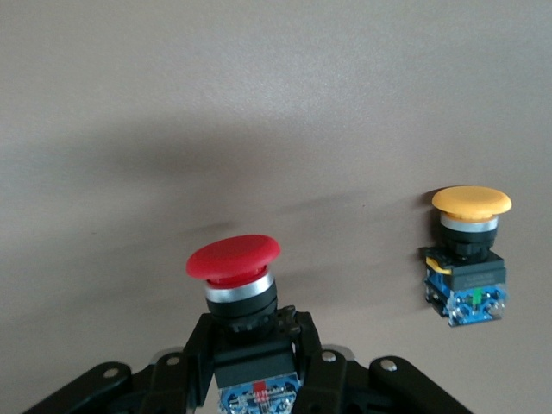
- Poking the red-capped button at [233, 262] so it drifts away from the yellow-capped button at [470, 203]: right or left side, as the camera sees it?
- right
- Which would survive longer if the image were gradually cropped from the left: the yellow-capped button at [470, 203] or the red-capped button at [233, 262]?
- the yellow-capped button
